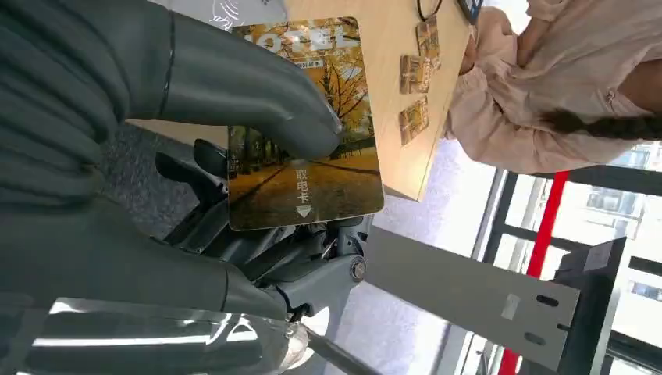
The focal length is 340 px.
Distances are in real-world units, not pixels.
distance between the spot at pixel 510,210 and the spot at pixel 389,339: 1.86 metres
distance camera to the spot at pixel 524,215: 3.19 metres
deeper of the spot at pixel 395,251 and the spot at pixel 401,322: The spot at pixel 401,322
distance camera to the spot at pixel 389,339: 2.23 metres
